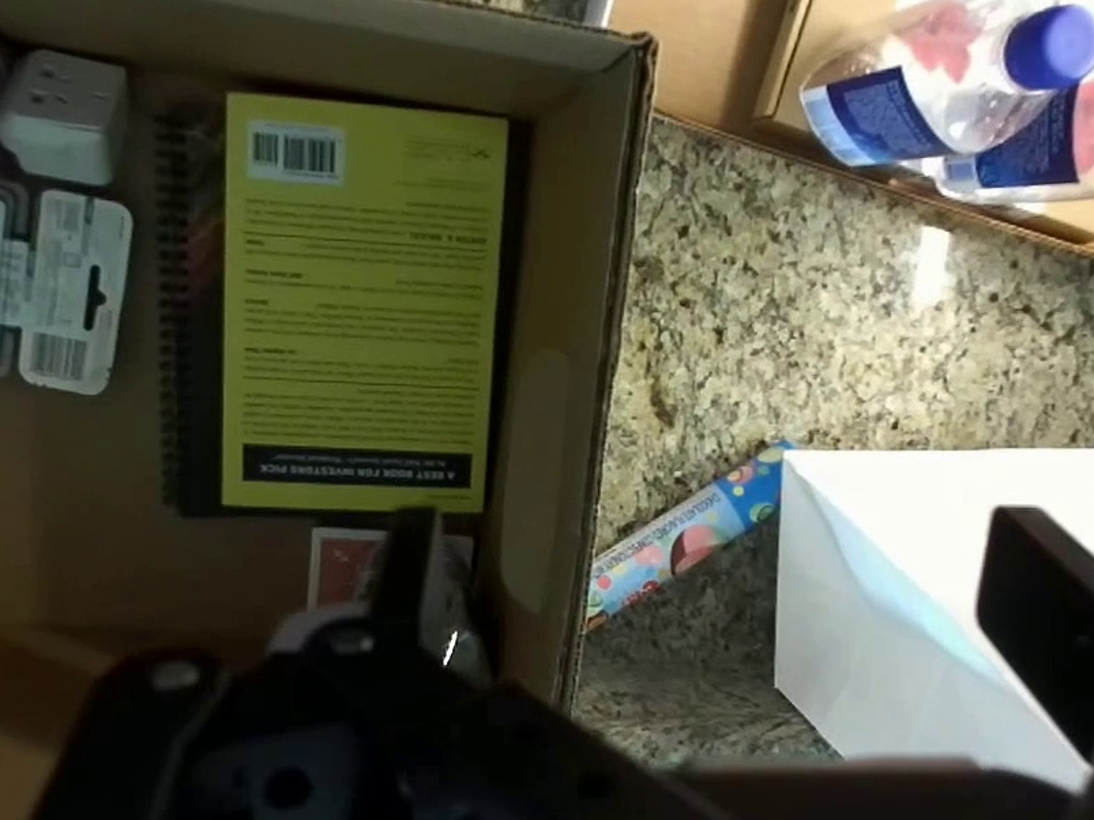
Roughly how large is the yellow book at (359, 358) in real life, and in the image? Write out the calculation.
Physical size ≈ 20.8 cm
Edges: (354, 509), (368, 105)
Apparent size = √((368 − 354)² + (509 − 105)²) = 404 px
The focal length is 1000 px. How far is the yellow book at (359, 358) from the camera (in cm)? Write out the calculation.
Depth = focal length × physical size ÷ apparent size = 1000 × 20.8 ÷ 404 = 51.5 cm
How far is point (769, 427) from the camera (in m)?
0.62
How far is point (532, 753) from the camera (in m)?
0.09
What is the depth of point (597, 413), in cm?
32.7
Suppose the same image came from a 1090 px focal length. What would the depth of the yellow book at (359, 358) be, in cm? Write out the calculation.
Depth = focal length × physical size ÷ apparent size = 1090 × 20.8 ÷ 404 = 56.1 cm
